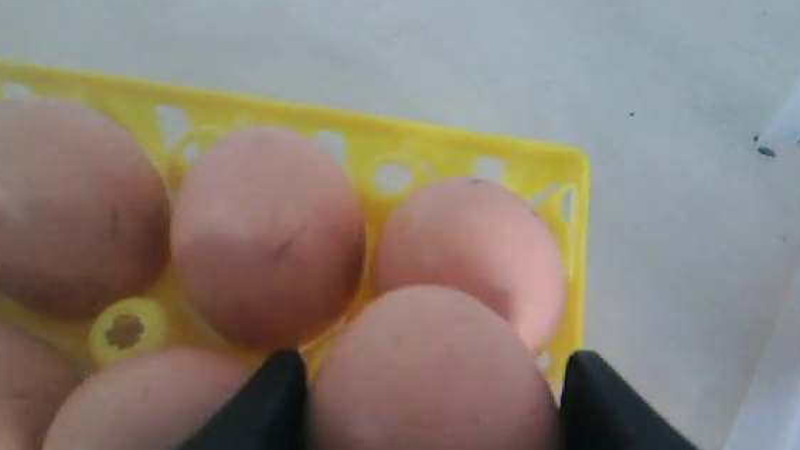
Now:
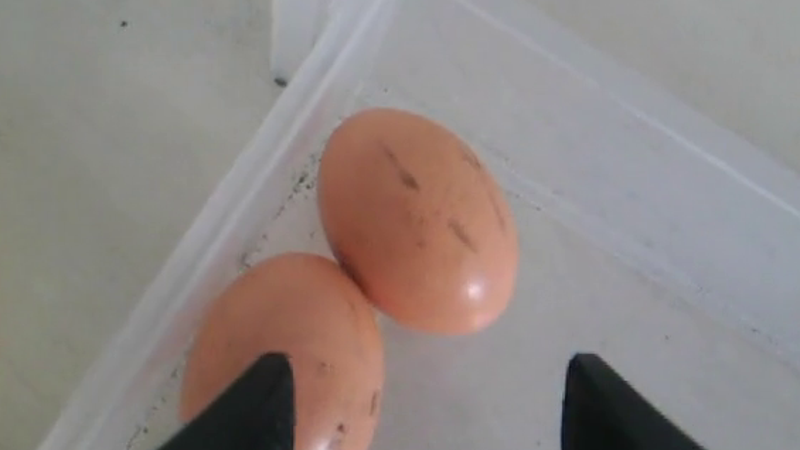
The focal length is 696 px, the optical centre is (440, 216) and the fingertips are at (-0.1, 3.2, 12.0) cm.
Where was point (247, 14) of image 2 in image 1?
[723, 104]
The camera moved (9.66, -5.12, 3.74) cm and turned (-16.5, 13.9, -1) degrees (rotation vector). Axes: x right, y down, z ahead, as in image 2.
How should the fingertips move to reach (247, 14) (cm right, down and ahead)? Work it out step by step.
In image 1: (723, 104)
Lens distortion: small
With the camera's turn undone = (723, 104) rotated by (16.5, -13.9, 1) degrees = (559, -99)
Disparity in x = 559 − 247 = 312 px
Pixels from centre = 559 − 440 = 119 px
Depth = (focal length × move right − pixels from centre × move ahead) ÷ disparity = (696 × 9.66 − 119 × 3.74) ÷ 312 = (6723.36 − 445.06) ÷ 312 = 6278.3 ÷ 312 = 20.1 cm
Right of the camera = (x − centre x) × depth ÷ focal length = (247 − 440) × 20.1 ÷ 696 = -5.6 cm
Down from the camera = (y − centre y) × depth ÷ focal length = (14 − 216) × 20.1 ÷ 696 = -5.8 cm
Offset = (right, down, depth) − fingertips = (-5.6, -5.8, 20.1) − (-0.1, 3.2, 12.0) = (-5.5, -9.0, 8.1) cm
Would the fingertips close on that exact spot? no
